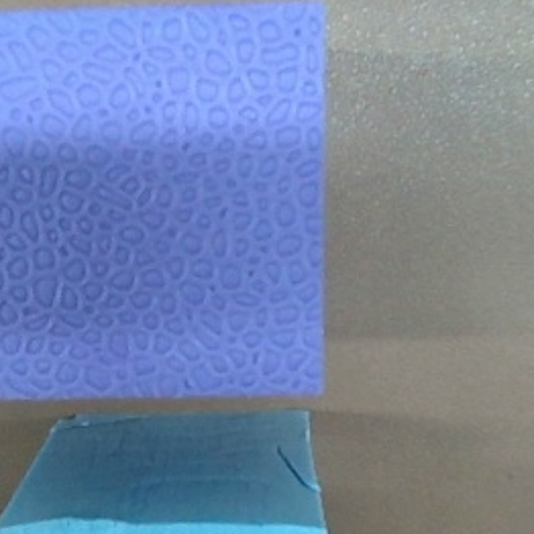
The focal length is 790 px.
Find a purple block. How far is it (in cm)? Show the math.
Location: (127, 157)
Endpoints: (119, 8), (127, 395)
Apparent span = √((127 - 119)² + (395 - 8)²) = 387 px
Real span ≈ 5.7 cm
Depth = focal length · real span / apparent span = 790 · 5.7 / 387 = 11.6 cm
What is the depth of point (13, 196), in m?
0.117
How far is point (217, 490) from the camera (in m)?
0.150
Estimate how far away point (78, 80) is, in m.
0.112
